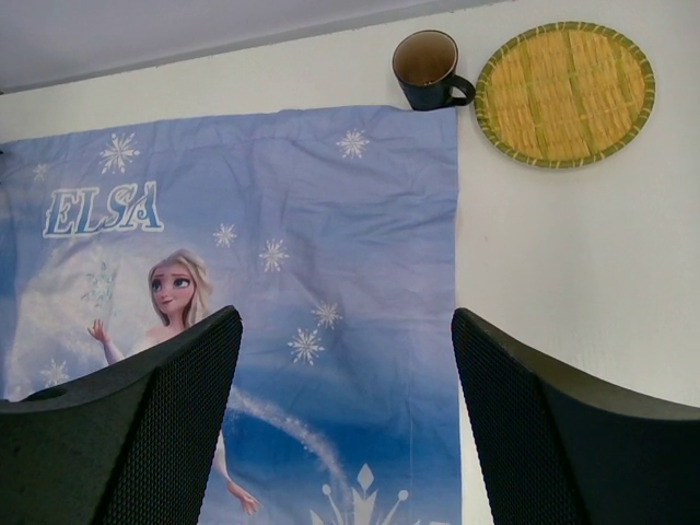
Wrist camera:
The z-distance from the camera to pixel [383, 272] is 49 centimetres.
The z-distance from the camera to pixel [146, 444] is 8 centimetres.
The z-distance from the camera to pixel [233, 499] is 46 centimetres.
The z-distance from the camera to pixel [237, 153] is 58 centimetres.
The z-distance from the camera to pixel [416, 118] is 52 centimetres.
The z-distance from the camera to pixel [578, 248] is 44 centimetres.
